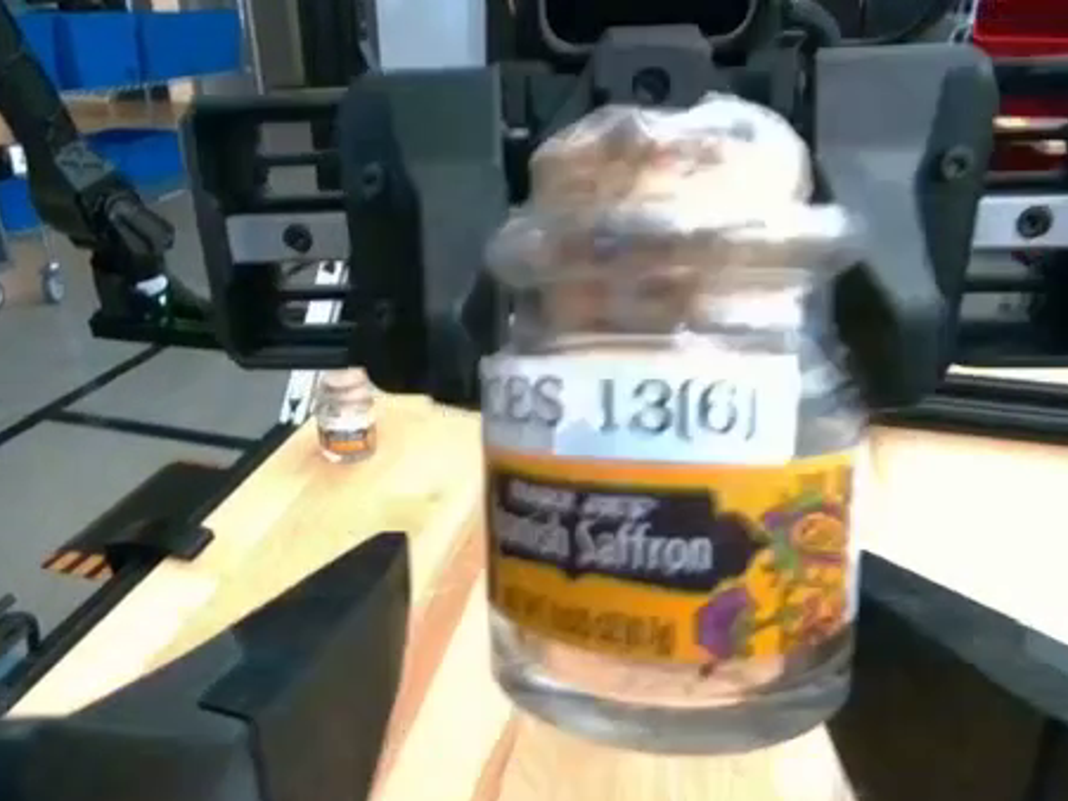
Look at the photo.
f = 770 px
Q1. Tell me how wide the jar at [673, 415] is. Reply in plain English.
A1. The real-world width of the jar at [673, 415] is close to 1.5 inches.

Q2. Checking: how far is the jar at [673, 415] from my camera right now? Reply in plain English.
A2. The image puts the jar at [673, 415] at a depth of 2.7 inches.

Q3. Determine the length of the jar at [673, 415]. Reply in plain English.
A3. End to end, the jar at [673, 415] spans about 2.4 inches.

